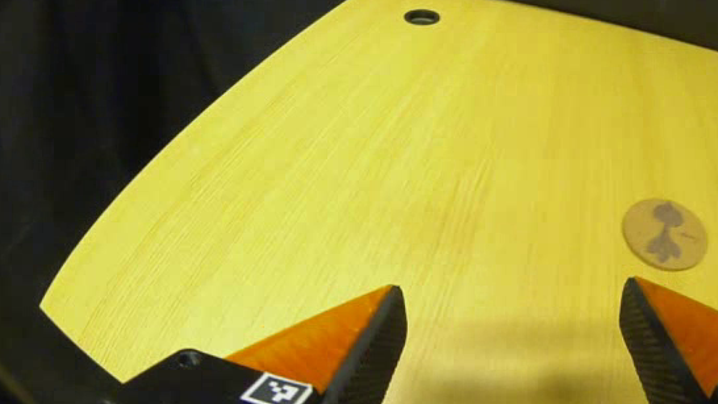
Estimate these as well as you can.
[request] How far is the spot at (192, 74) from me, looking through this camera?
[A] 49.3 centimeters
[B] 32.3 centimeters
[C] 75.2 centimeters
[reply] C
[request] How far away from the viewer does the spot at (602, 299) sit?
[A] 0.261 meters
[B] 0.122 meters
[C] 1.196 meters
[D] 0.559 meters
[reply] A
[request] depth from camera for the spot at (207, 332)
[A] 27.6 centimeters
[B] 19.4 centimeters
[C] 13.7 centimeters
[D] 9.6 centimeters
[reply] A
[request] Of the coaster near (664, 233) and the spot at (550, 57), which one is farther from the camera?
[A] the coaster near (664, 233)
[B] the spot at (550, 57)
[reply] B
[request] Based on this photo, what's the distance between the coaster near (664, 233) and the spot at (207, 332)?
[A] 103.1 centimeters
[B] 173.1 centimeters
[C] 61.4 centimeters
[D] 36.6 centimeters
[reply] D
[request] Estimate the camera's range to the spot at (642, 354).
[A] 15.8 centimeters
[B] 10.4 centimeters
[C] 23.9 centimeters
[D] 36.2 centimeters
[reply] B
